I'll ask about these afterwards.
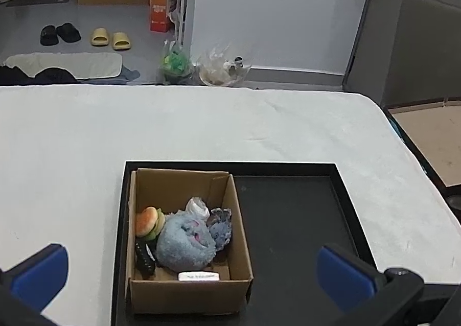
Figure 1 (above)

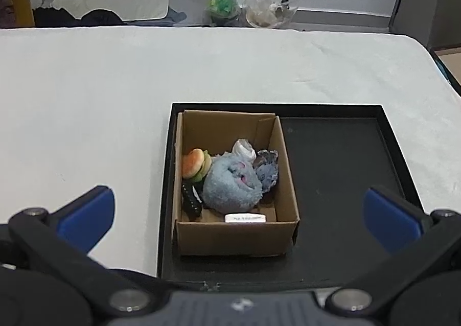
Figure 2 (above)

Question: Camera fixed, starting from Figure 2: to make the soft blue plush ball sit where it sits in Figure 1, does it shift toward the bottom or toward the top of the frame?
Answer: toward the bottom

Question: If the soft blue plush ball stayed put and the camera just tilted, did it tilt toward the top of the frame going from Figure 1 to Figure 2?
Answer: no

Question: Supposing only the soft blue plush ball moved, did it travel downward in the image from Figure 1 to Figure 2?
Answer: no

